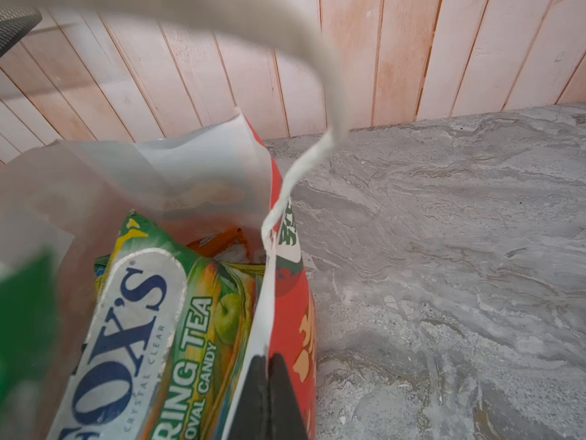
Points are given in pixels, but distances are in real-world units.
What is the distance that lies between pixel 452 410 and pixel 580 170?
0.321m

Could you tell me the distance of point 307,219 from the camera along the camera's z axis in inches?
16.09

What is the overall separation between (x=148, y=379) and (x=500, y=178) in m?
0.450

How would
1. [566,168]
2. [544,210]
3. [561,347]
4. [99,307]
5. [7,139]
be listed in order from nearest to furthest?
1. [99,307]
2. [561,347]
3. [544,210]
4. [566,168]
5. [7,139]

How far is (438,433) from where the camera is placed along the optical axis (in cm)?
27.8

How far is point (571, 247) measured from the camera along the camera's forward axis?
34.6 cm

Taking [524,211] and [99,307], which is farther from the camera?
[524,211]

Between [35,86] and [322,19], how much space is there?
18.14 inches

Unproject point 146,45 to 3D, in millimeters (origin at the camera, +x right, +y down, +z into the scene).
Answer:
(-207, -230, 378)

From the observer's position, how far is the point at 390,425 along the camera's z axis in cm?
28.4

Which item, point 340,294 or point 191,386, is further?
point 340,294

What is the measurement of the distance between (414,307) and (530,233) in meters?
0.159

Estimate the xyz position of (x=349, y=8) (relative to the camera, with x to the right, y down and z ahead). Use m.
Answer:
(0.068, -0.242, 0.349)

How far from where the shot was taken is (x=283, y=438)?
0.063 metres

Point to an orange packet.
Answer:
(226, 238)

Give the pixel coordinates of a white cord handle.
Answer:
(302,166)

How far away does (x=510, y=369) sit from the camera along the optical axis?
297 millimetres

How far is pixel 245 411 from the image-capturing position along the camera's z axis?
0.067 meters

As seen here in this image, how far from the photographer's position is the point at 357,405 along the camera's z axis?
29.4cm
